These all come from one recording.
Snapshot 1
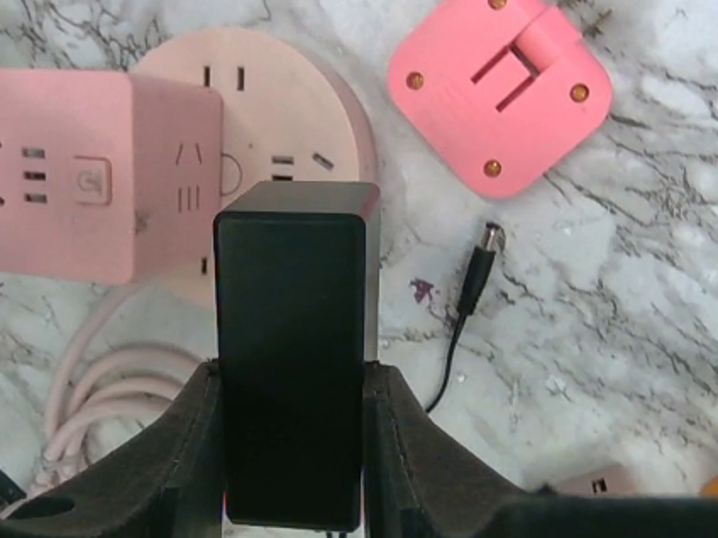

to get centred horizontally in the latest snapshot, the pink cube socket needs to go right.
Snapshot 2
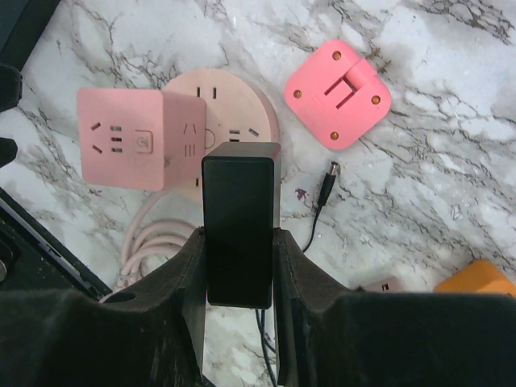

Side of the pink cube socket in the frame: left.
